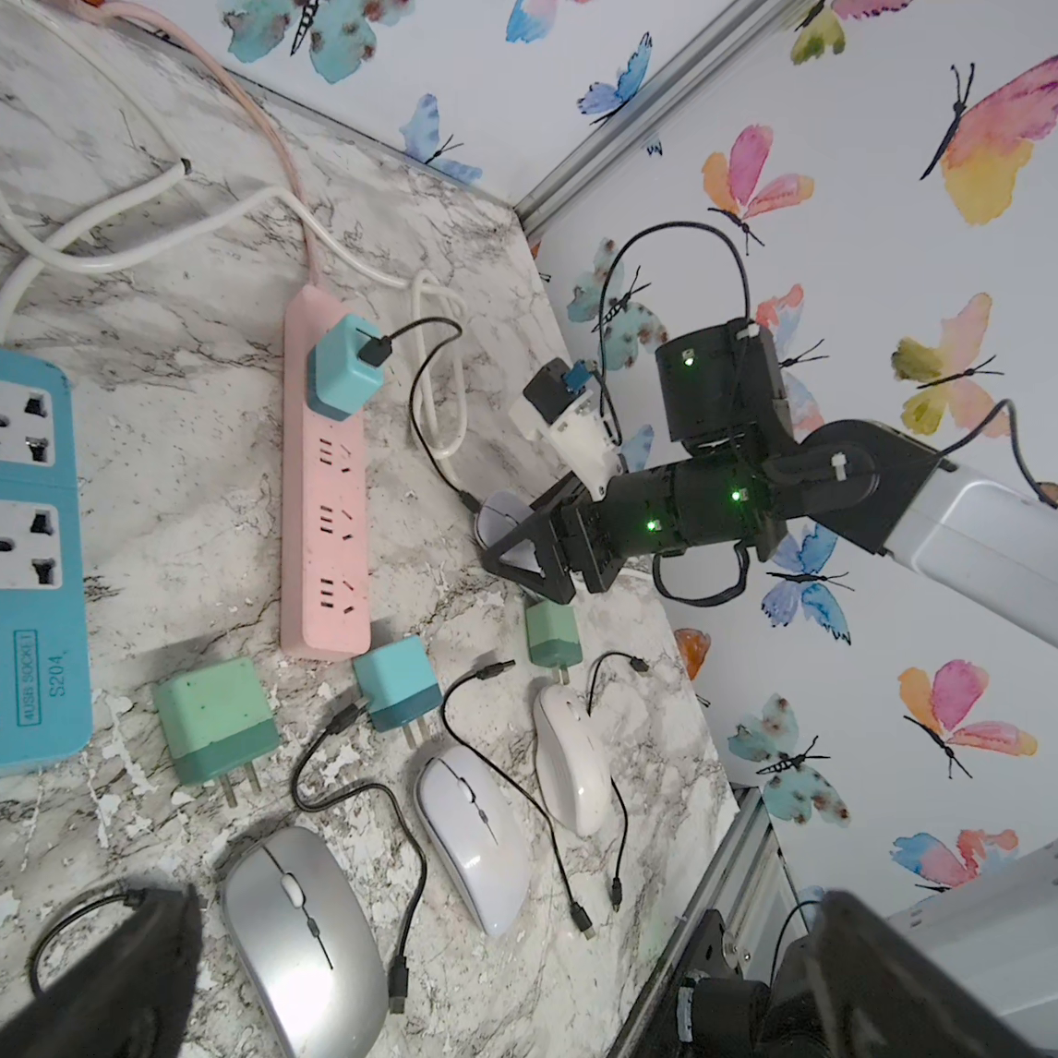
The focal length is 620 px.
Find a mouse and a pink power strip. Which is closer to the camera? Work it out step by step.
Mouse: at (301, 932), depth ~ 28.3 cm
Pink power strip: at (326, 602), depth ~ 34.2 cm
Depths: 28.3 < 34.2
Answer: mouse
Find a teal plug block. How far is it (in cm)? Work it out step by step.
Pixel: (344, 382)
Endpoints: (318, 342), (371, 396)
Apparent size = sqrt((371 - 318)**2 + (396 - 342)**2) = 76 px
Real size ~ 4.5 cm
Distance from the camera = focal length * real size / apparent size = 620 * 4.5 / 76 = 36.7 cm
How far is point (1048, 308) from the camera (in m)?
0.55
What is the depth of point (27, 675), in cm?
23.0
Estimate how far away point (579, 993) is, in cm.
43.5
